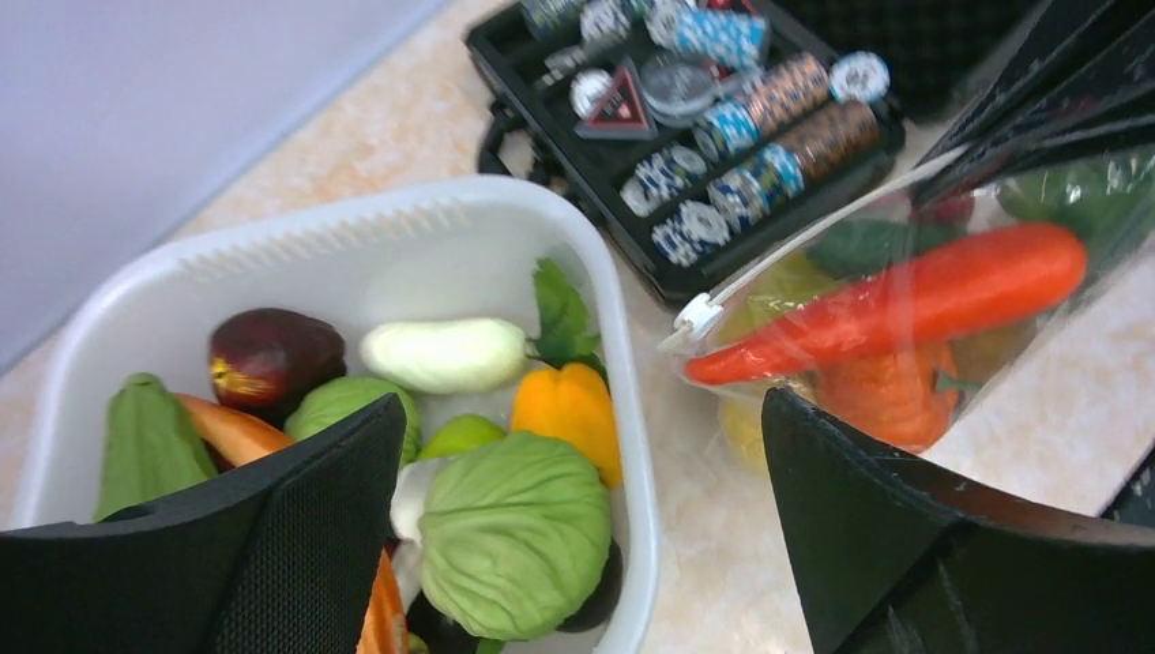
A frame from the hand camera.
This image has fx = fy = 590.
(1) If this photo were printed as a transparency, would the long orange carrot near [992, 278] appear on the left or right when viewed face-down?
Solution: left
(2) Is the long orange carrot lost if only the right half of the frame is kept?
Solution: no
